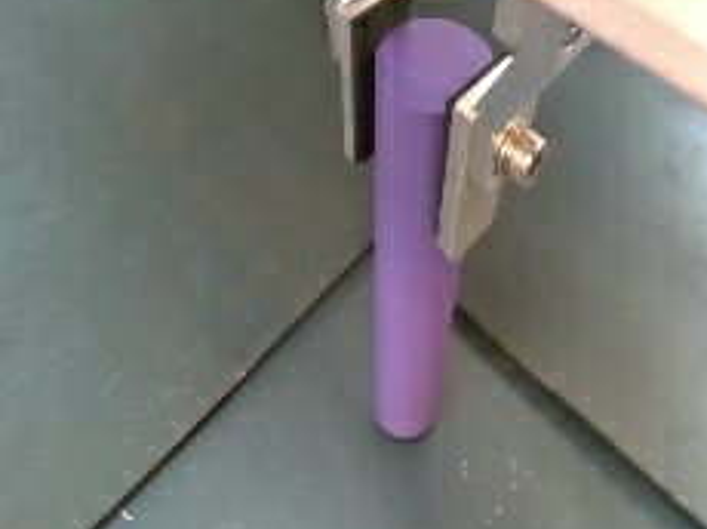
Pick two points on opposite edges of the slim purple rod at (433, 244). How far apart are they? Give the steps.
Actual size ≈ 15.2 cm
Edge pixels: (433, 19), (433, 422)
Size in the image = 422 - 19 = 403 px
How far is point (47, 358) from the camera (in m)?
0.213
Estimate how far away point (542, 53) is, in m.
0.099
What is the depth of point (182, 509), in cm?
23.4
